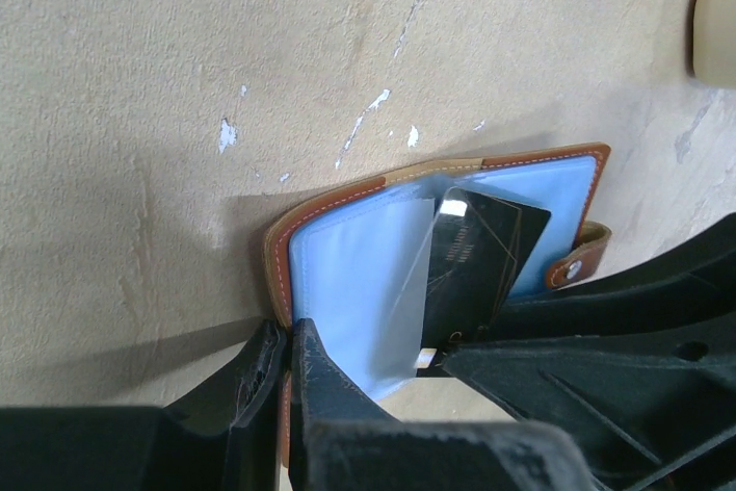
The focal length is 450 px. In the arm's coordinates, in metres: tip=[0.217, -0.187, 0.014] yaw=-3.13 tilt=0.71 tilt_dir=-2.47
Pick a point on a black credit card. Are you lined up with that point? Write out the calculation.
Black credit card: pixel (489, 228)
Going straight down, the gripper lands at: (277, 318)
Offset right in the image ≈ 0.082 m
Offset up in the image ≈ 0.022 m
Image right, in the arm's axes = (cos(yaw), sin(yaw)) = (cos(-3.13), sin(-3.13)) = (-1.000, -0.012)
Image up, in the arm's axes = (-sin(yaw), cos(yaw)) = (0.012, -1.000)
Move = offset right × image right + offset up × image up = 0.082 × (-1.000, -0.012) + 0.022 × (0.012, -1.000) = (-0.082, -0.023) m
Goal = tip + move = (0.217, -0.187) + (-0.082, -0.023) = (0.135, -0.210) m
Distance to move = √((-0.082)² + (-0.023)²) = 0.085 m
Lined up (within 0.02 m)? 0.085 ≥ 0.02, so no
